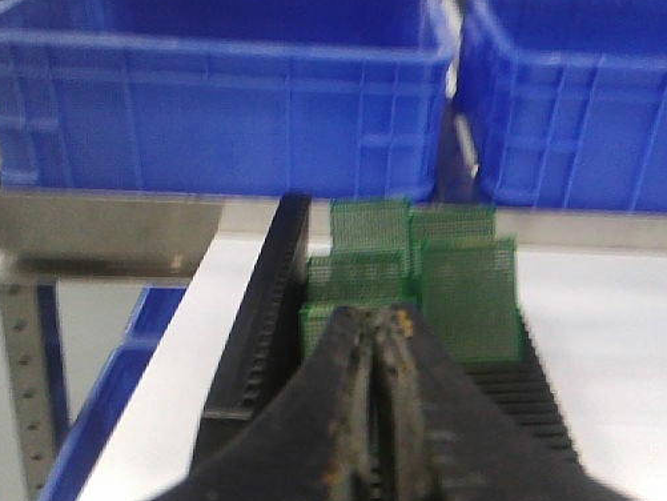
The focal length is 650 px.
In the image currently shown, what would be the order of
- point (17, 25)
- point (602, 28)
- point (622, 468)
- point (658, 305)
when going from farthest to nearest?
point (602, 28), point (17, 25), point (658, 305), point (622, 468)

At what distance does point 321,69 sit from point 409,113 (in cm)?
8.7

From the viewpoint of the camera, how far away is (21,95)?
0.566m

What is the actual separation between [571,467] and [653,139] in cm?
58.3

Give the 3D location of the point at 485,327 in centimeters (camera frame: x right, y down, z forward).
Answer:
(9.4, 4.7, 40.3)

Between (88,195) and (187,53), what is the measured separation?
0.562 ft

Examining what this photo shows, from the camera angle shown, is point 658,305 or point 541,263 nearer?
point 658,305

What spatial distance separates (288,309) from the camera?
0.361m

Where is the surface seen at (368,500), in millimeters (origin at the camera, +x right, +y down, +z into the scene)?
(5, 34, 92)

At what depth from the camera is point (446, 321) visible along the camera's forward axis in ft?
1.326

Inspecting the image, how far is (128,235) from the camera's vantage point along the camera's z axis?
2.092 feet

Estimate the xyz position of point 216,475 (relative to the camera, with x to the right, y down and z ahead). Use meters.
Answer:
(-0.012, 0.022, 0.069)

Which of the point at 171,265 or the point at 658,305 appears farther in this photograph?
the point at 171,265

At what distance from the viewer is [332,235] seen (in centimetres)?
47.9

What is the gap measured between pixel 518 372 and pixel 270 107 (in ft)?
1.023

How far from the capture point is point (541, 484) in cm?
6.5

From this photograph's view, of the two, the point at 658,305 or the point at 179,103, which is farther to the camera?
the point at 179,103

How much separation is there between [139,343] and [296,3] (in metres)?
0.547

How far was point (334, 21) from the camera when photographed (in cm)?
82.0

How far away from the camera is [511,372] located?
39.3 cm

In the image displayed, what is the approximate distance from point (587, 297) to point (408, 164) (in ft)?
0.640

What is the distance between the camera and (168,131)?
0.586m

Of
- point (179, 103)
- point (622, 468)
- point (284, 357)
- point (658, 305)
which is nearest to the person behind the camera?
point (284, 357)
